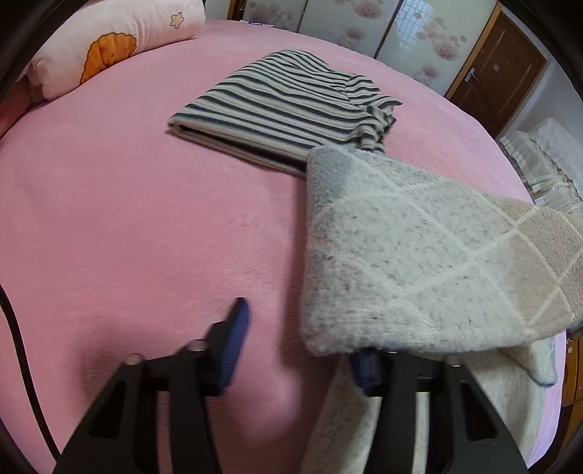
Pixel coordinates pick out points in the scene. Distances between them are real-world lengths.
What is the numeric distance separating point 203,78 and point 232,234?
304 millimetres

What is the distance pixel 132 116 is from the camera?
0.189m

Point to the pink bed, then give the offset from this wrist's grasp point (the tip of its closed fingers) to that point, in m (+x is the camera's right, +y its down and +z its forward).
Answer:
(128, 218), offset (-0.112, -0.055, -0.005)

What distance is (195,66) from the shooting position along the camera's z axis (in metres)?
0.299

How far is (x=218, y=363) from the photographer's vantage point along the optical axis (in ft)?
0.234

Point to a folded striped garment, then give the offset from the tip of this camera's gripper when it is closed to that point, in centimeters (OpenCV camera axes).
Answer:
[284,105], offset (-0.6, -18.2, 7.1)

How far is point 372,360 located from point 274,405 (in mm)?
59

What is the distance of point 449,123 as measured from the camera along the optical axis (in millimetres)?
495

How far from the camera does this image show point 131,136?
0.170 m

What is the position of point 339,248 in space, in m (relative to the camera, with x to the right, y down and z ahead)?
(0.024, 0.001, 0.107)

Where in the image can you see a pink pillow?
[105,43]

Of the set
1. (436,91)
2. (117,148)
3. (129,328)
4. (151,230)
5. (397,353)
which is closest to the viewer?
(397,353)

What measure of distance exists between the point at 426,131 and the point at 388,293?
44.1cm

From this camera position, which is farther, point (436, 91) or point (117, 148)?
point (436, 91)

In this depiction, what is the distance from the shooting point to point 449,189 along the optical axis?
16.0cm

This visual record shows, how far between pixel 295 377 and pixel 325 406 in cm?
2.4

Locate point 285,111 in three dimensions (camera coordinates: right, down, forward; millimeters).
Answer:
(-4, -137, 198)

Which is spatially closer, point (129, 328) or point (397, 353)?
point (397, 353)

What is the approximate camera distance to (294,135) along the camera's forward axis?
0.598 ft

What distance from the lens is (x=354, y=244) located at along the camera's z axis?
0.109 metres
